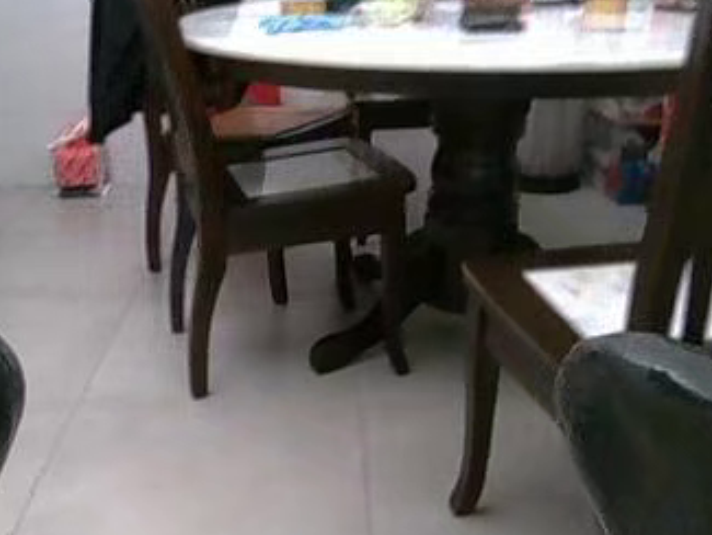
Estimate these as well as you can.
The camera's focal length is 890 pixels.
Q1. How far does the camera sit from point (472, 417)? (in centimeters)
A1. About 126.1 cm

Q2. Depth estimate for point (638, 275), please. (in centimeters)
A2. About 87.0 cm

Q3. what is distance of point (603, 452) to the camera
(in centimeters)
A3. About 10.1 cm

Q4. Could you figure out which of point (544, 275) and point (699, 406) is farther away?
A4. Point (544, 275)

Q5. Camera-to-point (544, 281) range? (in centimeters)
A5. About 119.7 cm

